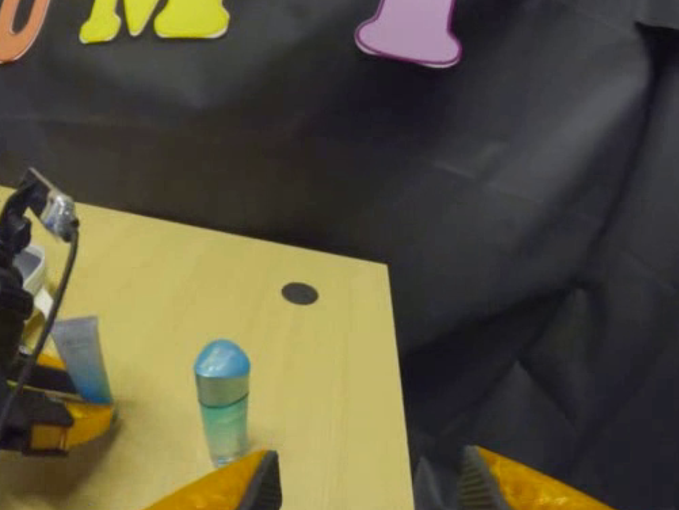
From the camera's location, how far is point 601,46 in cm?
64.3

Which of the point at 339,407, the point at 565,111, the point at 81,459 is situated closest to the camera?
the point at 81,459

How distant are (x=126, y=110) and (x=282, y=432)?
68.2 cm

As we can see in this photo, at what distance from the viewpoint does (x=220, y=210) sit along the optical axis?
835 mm

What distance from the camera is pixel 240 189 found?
2.663 feet

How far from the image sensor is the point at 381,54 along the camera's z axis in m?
0.677

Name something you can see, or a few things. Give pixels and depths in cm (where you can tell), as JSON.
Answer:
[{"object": "tube", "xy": [83, 358], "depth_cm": 33.4}, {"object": "bottle", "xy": [221, 403]}]

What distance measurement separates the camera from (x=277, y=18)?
25.71 inches

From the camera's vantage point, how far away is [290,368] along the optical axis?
0.562 meters

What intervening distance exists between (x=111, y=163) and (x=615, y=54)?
987 mm

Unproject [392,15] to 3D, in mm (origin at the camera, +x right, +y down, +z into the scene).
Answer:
(80, -455, 640)

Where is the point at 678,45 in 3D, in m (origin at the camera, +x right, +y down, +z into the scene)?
(0.631, -0.485, 0.576)

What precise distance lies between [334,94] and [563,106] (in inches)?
16.34

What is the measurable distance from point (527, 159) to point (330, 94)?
38.0cm

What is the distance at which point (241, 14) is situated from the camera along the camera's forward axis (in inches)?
25.61

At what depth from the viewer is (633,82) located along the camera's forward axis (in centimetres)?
66.0

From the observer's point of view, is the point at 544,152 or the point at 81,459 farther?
the point at 544,152

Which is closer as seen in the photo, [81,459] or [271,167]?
[81,459]
